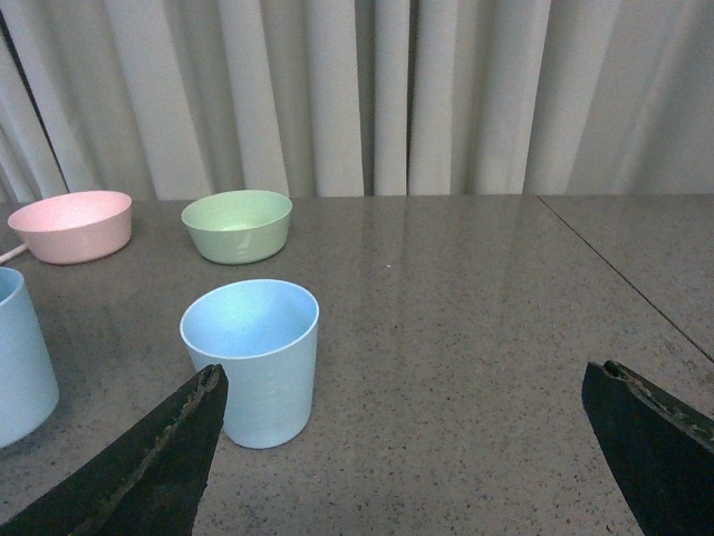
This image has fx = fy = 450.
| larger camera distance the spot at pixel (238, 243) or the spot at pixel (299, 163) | the spot at pixel (299, 163) |
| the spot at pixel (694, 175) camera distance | 65 centimeters |
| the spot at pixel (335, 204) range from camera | 62 centimeters |
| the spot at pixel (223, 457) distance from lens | 27 centimeters |
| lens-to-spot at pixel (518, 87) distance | 57 centimeters |
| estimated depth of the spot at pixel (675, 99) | 63 centimeters |
